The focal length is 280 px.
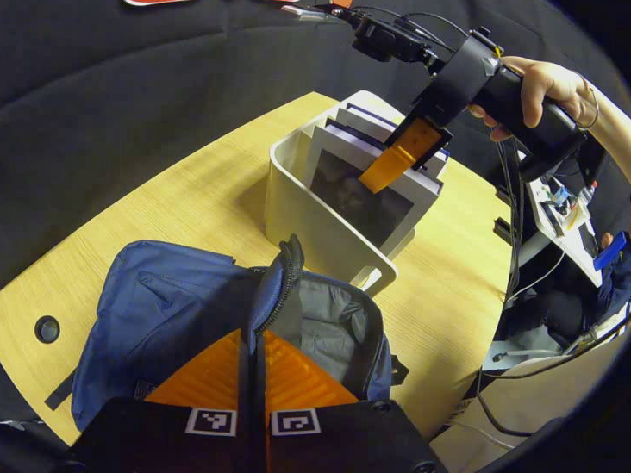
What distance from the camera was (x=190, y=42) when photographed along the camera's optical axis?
263 millimetres

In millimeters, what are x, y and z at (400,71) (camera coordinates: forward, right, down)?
(969, 428, -782)

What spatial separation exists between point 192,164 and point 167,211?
14.9 cm

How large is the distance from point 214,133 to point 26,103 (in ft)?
1.462

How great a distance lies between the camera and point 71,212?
1.042ft

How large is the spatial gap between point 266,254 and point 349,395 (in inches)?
15.36

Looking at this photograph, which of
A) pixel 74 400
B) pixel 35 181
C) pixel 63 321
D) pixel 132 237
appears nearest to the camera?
pixel 74 400

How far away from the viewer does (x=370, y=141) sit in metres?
0.316

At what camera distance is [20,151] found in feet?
0.511

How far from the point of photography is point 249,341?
0.402 ft

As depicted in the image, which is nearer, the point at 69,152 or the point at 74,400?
the point at 74,400

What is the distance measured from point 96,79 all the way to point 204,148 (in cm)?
38.0

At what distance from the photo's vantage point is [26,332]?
235 millimetres

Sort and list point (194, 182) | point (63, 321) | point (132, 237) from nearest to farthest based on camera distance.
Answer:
1. point (63, 321)
2. point (132, 237)
3. point (194, 182)

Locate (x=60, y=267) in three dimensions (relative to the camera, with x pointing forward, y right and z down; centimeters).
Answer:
(32.1, -42.8, 7.1)

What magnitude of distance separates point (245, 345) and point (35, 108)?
32.4cm

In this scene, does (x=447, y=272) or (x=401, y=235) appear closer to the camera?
(x=401, y=235)

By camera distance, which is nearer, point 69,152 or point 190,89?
point 69,152

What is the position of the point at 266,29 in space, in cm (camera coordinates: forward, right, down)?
(36.8, -5.6, -42.9)

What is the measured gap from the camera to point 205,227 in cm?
45.7

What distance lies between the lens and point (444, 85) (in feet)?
0.582

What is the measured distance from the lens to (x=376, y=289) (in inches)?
15.19

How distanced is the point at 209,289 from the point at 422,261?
40.0 cm
